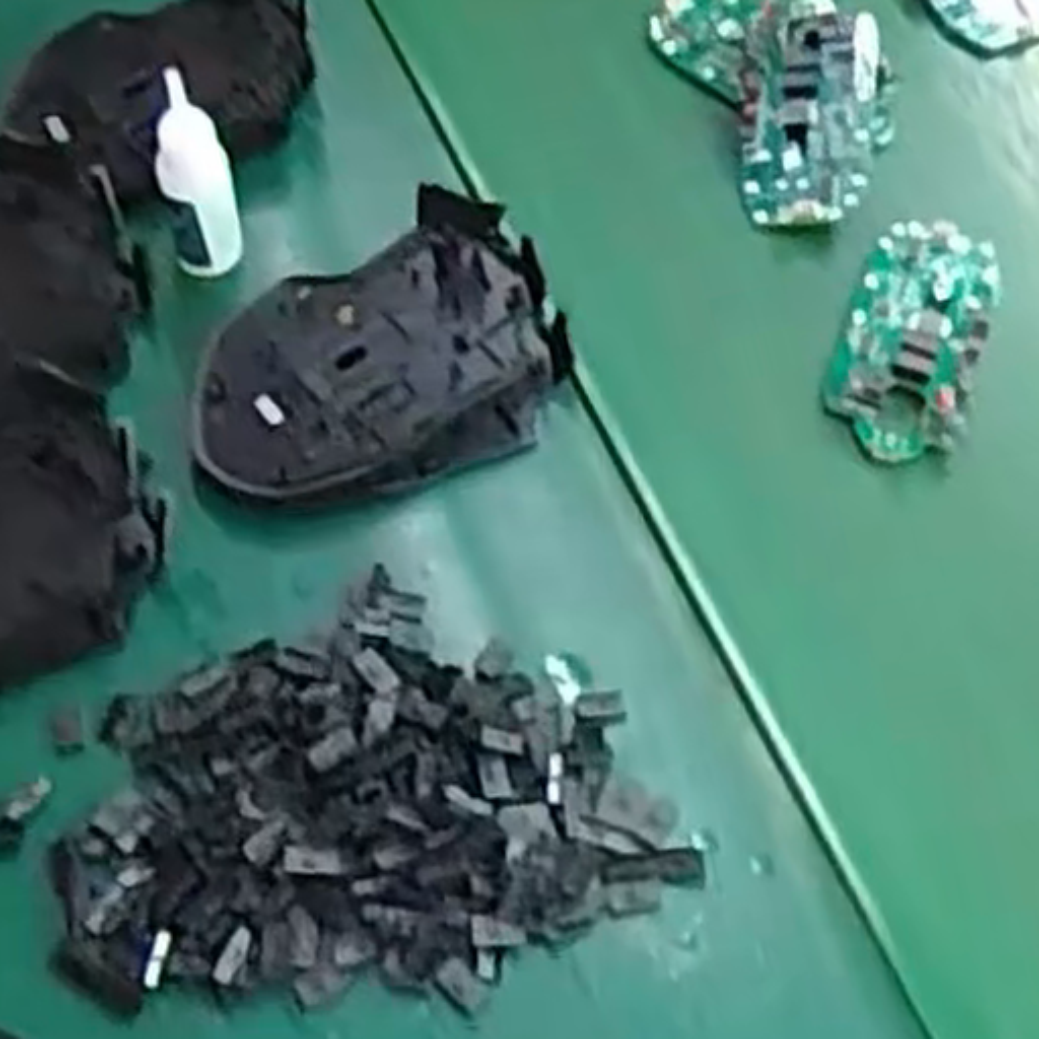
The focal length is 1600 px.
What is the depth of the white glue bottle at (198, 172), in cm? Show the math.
Edge pixels: (172, 66), (214, 278)
True size ≈ 6.8 cm
Apparent size = √((214 - 172)² + (278 - 66)²) = 216 px
Depth = focal length × true size / apparent size = 1600 × 6.8 / 216 = 50.4 cm
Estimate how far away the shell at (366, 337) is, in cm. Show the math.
Edge pixels: (201, 361), (573, 358)
True size ≈ 11.4 cm
Apparent size = √((573 - 201)² + (361 - 358)²) = 372 px
Depth = focal length × true size / apparent size = 1600 × 11.4 / 372 = 49.0 cm
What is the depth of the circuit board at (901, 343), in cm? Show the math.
Edge pixels: (948, 221), (877, 463)
True size ≈ 8.4 cm
Apparent size = √((948 - 877)² + (463 - 221)²) = 252 px
Depth = focal length × true size / apparent size = 1600 × 8.4 / 252 = 53.3 cm
